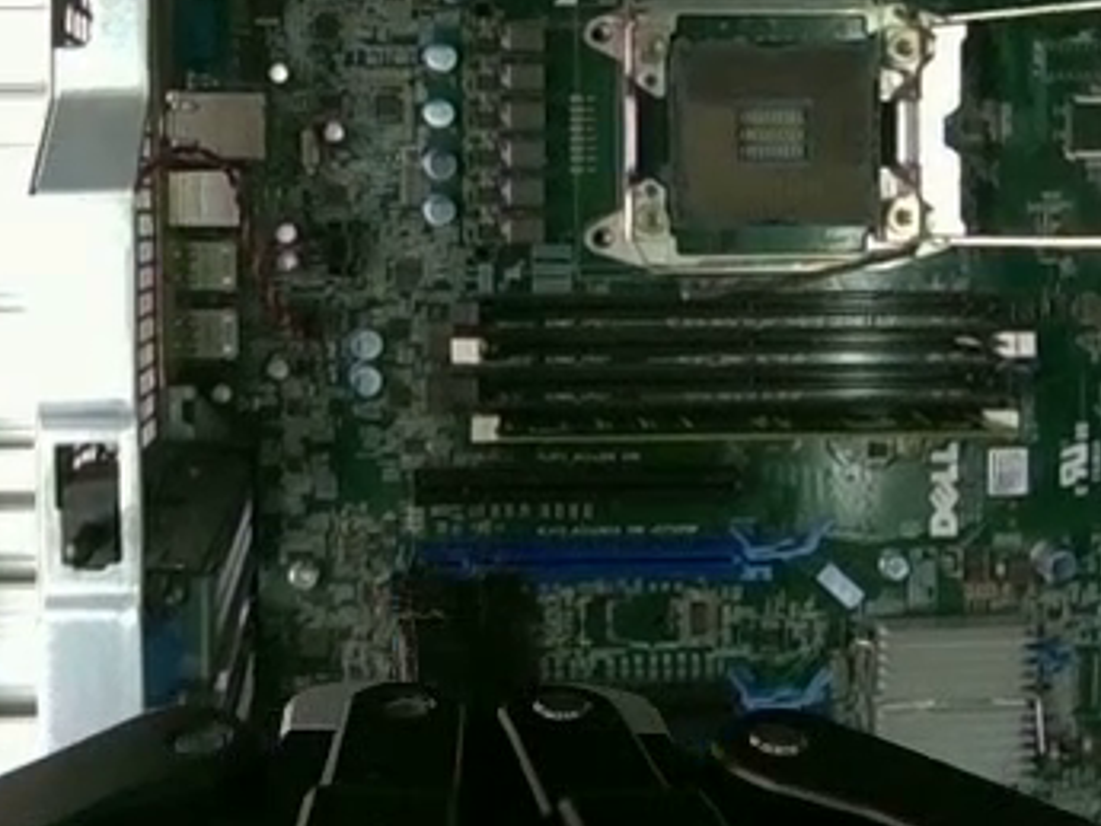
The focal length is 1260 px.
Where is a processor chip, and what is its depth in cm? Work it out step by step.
Pixel: (770, 119)
Edge pixels: (671, 133), (876, 133)
Apparent span = 876 - 671 = 205 px
Physical span: about 5.7 cm
Distance from the camera = focal length * physical span / apparent span = 1260 * 5.7 / 205 = 35.0 cm
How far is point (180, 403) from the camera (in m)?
0.318
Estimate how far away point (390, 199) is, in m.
0.345
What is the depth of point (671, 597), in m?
0.350
